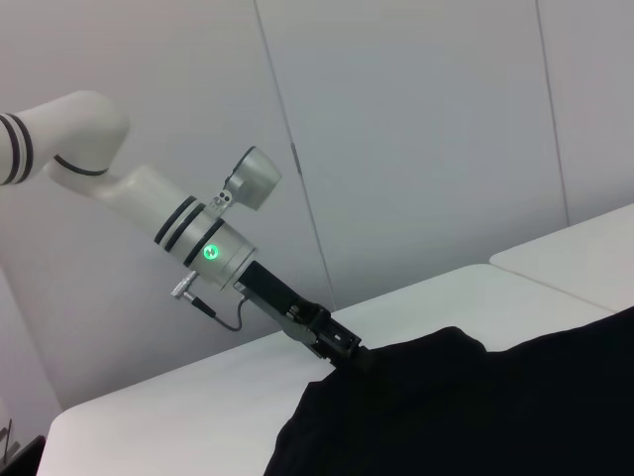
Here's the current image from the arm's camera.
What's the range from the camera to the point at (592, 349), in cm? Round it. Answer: Roughly 54 cm.
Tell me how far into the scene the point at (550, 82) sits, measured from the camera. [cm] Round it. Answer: Somewhere near 88 cm.
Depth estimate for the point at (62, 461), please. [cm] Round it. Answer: Roughly 61 cm.
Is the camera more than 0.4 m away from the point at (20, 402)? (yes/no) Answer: Yes.
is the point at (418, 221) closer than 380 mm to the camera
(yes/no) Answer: No.
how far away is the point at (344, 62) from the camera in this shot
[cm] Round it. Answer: About 82 cm from the camera.
